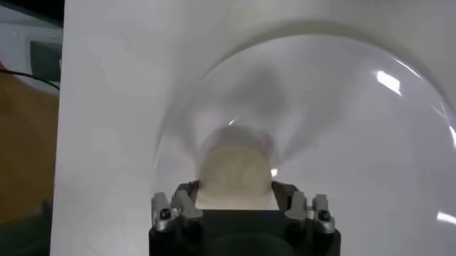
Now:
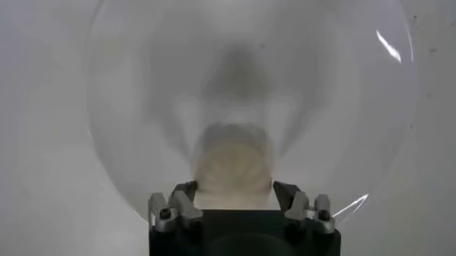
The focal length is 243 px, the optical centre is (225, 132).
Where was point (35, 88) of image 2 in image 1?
[112, 157]
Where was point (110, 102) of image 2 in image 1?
[174, 181]
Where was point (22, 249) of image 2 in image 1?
out of view
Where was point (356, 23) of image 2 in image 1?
[409, 131]
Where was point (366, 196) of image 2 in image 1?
out of view
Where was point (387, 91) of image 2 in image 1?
[439, 197]
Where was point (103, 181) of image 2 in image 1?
hidden
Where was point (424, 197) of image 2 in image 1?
out of view
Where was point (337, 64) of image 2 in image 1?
[386, 166]
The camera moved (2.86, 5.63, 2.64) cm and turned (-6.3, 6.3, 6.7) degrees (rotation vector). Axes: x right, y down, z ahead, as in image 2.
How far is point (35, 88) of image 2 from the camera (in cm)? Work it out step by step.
In image 1: (112, 157)
Lens distortion: small
Without the rotation = (112, 157) rotated by (6.3, -6.3, -6.7) degrees = (81, 146)
Disparity in y = 146 - 88 = 58 px
Pixels from centre = 146 - 132 = 14 px
Depth = (focal length · move down - pixels from centre · move ahead) / disparity = (243 · 5.63 - 14 · 2.64) / 58 = (1368.09 - 36.96) / 58 = 1331.13 / 58 = 23.0 cm
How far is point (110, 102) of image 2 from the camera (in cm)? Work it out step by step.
In image 1: (174, 181)
Lens distortion: small
Without the rotation = (174, 181) rotated by (6.3, -6.3, -6.7) degrees = (151, 162)
Disparity in y = 162 - 102 = 60 px
Pixels from centre = 162 - 132 = 30 px
Depth = (focal length · move down - pixels from centre · move ahead) / disparity = (243 · 5.63 - 30 · 2.64) / 60 = (1368.09 - 79.2) / 60 = 1288.89 / 60 = 21.5 cm
